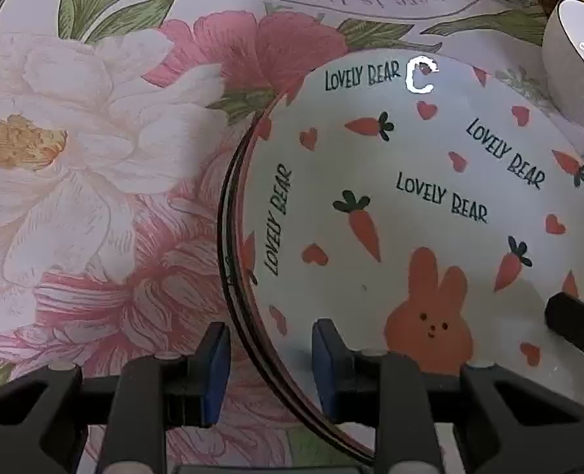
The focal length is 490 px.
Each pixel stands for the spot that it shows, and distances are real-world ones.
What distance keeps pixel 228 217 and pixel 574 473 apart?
147mm

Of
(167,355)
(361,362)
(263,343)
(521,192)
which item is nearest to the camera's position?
(361,362)

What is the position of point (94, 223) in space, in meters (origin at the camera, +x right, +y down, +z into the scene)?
(-0.091, -0.006, 0.213)

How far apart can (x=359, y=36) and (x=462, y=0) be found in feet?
0.405

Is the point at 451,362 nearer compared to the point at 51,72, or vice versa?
the point at 451,362

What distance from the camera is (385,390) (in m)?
0.089

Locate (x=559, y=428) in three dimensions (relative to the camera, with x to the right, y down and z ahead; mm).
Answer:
(44, 32, 67)

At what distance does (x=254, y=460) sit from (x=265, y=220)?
101 mm

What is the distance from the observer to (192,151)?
0.785 feet

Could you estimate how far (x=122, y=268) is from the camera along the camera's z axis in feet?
0.684

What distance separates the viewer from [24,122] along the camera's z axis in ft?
0.730

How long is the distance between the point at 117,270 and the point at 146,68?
119 millimetres

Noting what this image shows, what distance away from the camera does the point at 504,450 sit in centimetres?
6.4

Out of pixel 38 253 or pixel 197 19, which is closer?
pixel 38 253

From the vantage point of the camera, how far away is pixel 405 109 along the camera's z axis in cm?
24.3

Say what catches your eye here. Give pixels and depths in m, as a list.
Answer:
- floral tablecloth (0, 143): 0.215 m

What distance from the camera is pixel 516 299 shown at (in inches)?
8.76

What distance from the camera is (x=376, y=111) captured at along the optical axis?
238 mm
